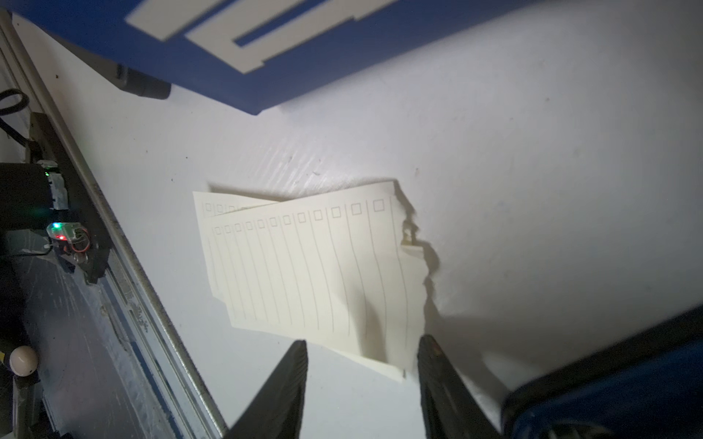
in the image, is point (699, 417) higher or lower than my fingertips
lower
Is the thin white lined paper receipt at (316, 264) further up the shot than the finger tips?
yes
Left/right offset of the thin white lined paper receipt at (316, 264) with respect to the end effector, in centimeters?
2.2 centimeters to the left
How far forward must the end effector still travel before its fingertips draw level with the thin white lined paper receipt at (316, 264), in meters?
0.038 meters
